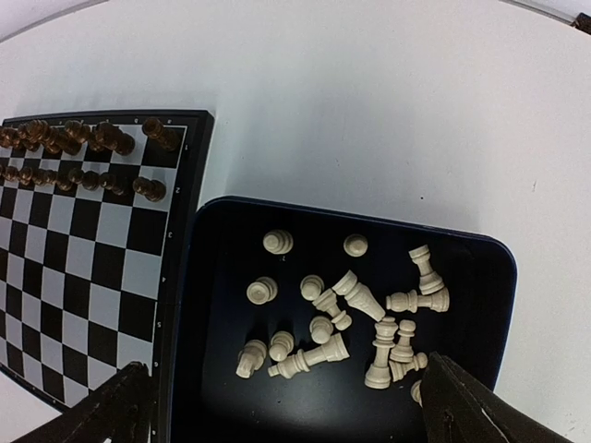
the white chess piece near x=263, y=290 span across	2.1 cm
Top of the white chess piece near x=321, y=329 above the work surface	1.5 cm
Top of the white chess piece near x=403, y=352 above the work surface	1.6 cm
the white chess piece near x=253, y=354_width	1.6 cm
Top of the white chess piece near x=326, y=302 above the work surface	1.7 cm
